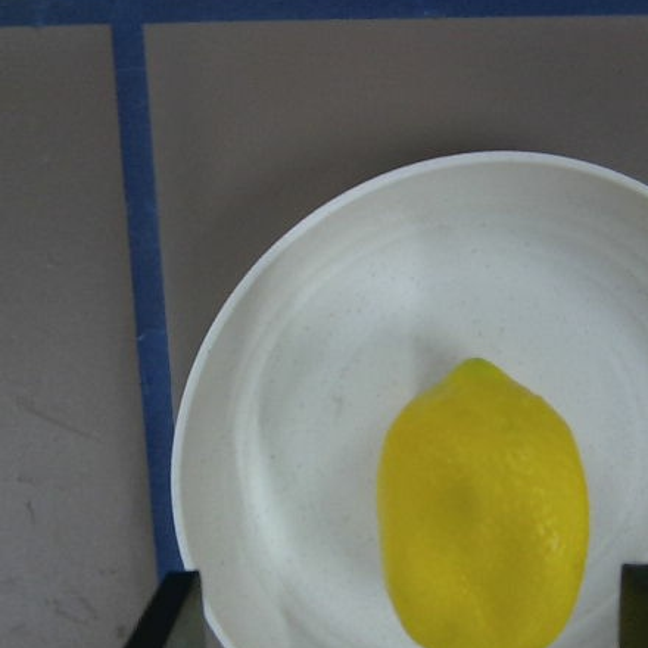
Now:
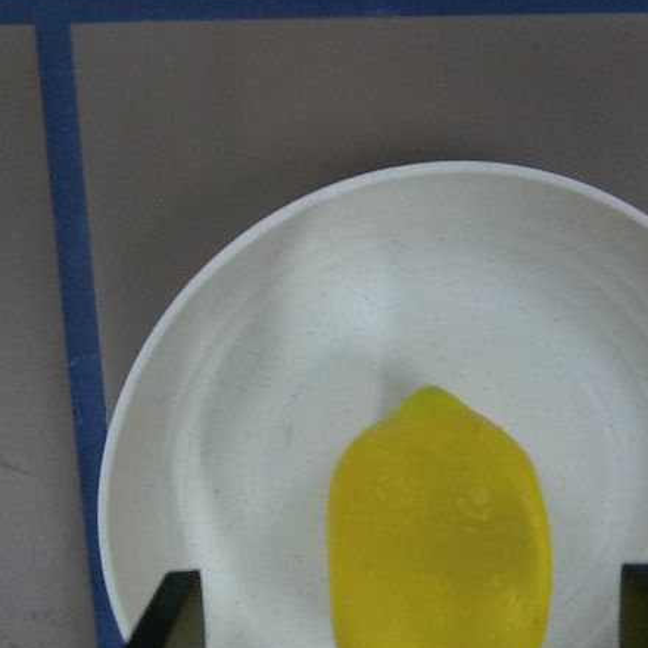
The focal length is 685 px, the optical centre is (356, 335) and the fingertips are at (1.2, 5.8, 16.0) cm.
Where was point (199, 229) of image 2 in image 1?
[259, 214]
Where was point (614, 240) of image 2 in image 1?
[643, 225]
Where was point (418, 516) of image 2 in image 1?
[470, 471]
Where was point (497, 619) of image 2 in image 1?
[541, 563]
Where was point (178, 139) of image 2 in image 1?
[242, 131]
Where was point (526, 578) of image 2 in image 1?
[567, 526]
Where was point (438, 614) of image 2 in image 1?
[488, 560]
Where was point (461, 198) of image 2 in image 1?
[502, 186]
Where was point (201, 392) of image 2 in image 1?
[260, 365]
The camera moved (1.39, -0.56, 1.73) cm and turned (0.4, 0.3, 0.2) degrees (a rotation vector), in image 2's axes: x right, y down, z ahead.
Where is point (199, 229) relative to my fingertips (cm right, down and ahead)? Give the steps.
Match in image 1: (259, 214)
Lens distortion: small
With the camera's turn undone = (259, 214) rotated by (-0.4, -0.3, -0.2) degrees = (255, 219)
Parallax in x = 255 - 199 = 56 px
Pixels from centre = 255 - 356 = -101 px
Depth = (focal length * move right - pixels from centre * move ahead) / parallax = (685 * 1.39 - (-101) * 1.73) / 56 = (952.15 - (-174.73)) / 56 = 1126.88 / 56 = 20.1 cm
Right of the camera = (x - centre x) * depth / focal length = (199 - 356) * 20.1 / 685 = -4.6 cm
Down from the camera = (y - centre y) * depth / focal length = (229 - 335) * 20.1 / 685 = -3.1 cm
From the fingertips = (right, down, depth) - fingertips = (-4.6, -3.1, 20.1) - (1.2, 5.8, 16.0) = (-5.8, -8.9, 4.1) cm
Is that point where the fingertips would close? no
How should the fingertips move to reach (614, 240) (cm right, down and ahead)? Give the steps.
Match in image 1: (643, 225)
Lens distortion: small
With the camera's turn undone = (643, 225) rotated by (-0.4, -0.3, -0.2) degrees = (638, 229)
Parallax in x = 638 - 614 = 24 px
Pixels from centre = 638 - 356 = 282 px
Depth = (focal length * move right - pixels from centre * move ahead) / parallax = (685 * 1.39 - 282 * 1.73) / 24 = (952.15 - 487.86) / 24 = 464.29 / 24 = 19.3 cm
Right of the camera = (x - centre x) * depth / focal length = (614 - 356) * 19.3 / 685 = 7.3 cm
Down from the camera = (y - centre y) * depth / focal length = (240 - 335) * 19.3 / 685 = -2.7 cm
From the fingertips = (right, down, depth) - fingertips = (7.3, -2.7, 19.3) - (1.2, 5.8, 16.0) = (6.1, -8.5, 3.3) cm
Is that point where the fingertips would close? no
